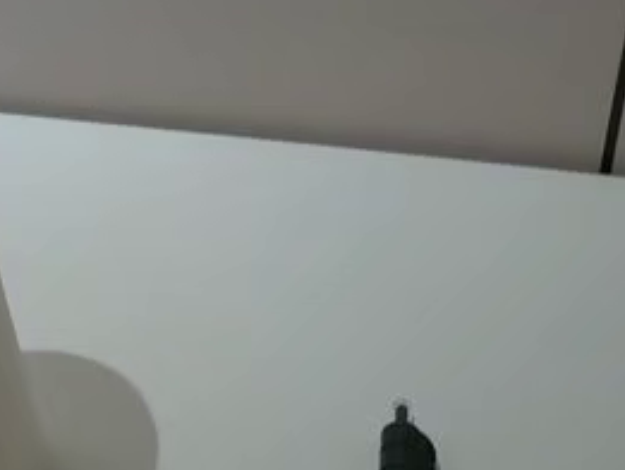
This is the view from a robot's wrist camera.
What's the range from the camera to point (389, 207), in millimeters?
~366 millimeters
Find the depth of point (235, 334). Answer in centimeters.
~31.8 centimeters
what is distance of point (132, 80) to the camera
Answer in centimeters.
~41.0 centimeters
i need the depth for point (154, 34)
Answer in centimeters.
~39.3 centimeters
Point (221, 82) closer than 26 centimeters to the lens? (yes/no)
no
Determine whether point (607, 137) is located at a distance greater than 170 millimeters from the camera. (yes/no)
yes
